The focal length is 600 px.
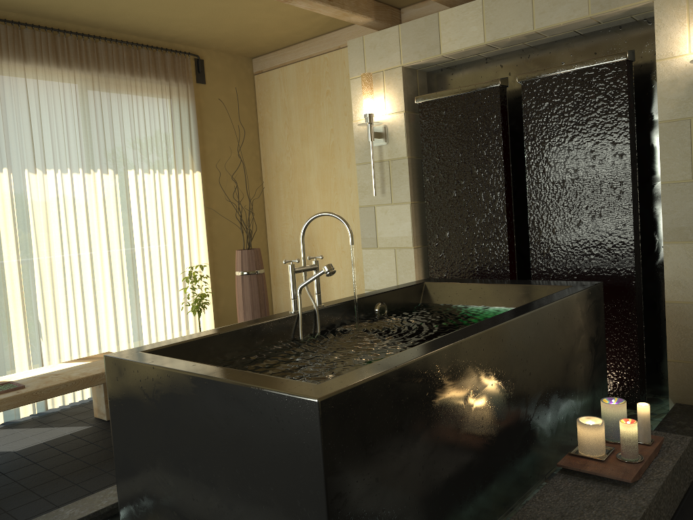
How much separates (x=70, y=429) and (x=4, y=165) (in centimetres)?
173

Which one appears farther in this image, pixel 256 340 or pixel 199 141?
pixel 199 141

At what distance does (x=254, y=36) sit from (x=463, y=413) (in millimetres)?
3808

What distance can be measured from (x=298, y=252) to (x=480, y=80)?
2193mm

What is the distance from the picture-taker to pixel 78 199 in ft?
13.8

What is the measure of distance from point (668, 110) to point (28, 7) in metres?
3.86

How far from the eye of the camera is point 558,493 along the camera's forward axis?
203cm

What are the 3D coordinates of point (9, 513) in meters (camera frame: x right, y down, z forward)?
(-1.47, 1.14, 2.61)

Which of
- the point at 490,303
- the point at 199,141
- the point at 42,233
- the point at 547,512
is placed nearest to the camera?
the point at 547,512

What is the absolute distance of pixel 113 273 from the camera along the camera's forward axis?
4.38 metres

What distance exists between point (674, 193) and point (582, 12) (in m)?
1.09

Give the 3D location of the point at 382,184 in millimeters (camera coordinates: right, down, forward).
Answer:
(257, -470, 4251)

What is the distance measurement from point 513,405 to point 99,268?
10.5ft

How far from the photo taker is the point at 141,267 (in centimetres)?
458

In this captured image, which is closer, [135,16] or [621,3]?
[621,3]

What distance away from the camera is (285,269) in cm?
546

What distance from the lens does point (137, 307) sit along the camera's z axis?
14.9ft

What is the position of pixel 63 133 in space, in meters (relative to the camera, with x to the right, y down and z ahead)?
(-1.95, -0.81, 4.13)

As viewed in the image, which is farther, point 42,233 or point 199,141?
point 199,141

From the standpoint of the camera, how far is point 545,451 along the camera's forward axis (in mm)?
2501

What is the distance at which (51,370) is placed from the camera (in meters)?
3.51

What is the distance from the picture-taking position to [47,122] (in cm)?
406

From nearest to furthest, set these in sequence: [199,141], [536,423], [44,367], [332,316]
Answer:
[536,423]
[332,316]
[44,367]
[199,141]
